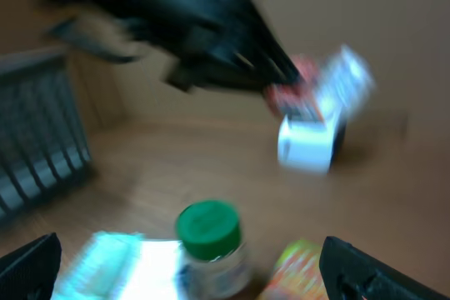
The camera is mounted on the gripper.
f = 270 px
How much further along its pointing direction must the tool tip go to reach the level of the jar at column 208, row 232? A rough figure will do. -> Roughly 13 cm.
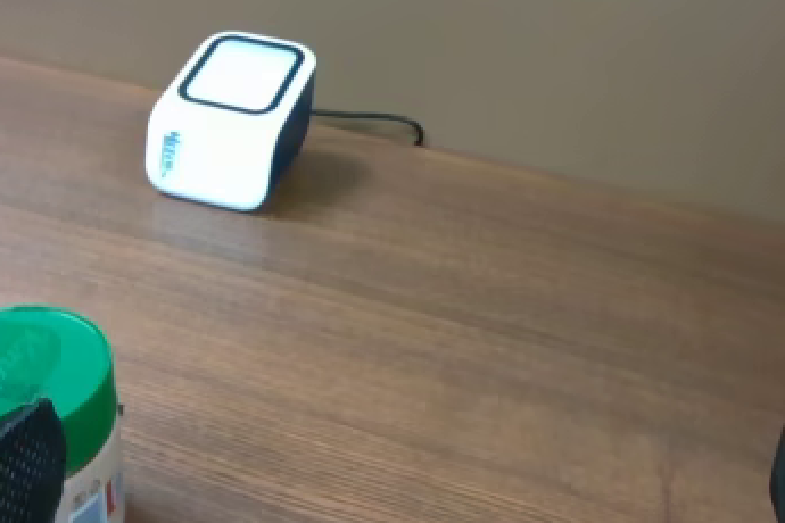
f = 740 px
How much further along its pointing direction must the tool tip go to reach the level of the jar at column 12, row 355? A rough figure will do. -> Roughly 12 cm.
